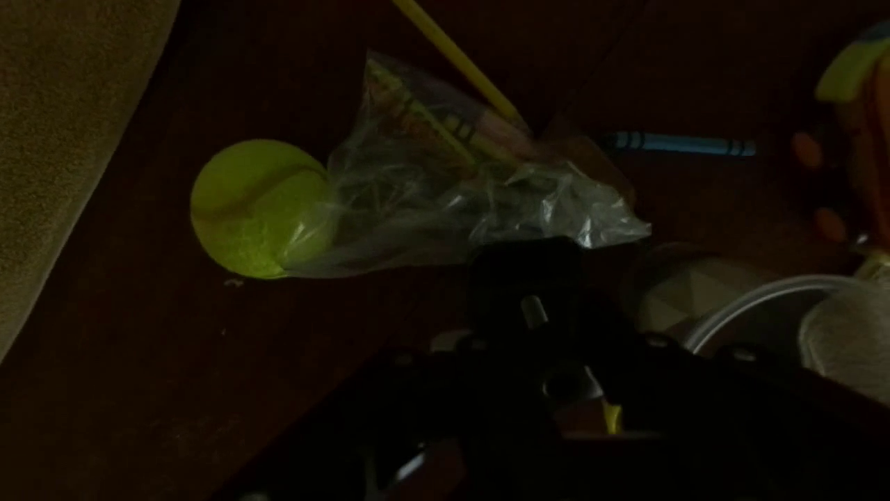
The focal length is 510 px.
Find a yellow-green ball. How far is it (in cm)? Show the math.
Pixel: (257, 209)
Endpoints: (190, 209), (331, 209)
Span in pixels = 331 - 190 = 141 px
Physical span ~ 6.0 cm
Depth = focal length * physical span / span in pixels = 510 * 6.0 / 141 = 21.7 cm
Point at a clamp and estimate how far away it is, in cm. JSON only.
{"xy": [528, 267], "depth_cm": 19.6}
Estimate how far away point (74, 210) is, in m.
0.27
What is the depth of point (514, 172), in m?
0.21
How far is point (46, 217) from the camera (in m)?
0.26
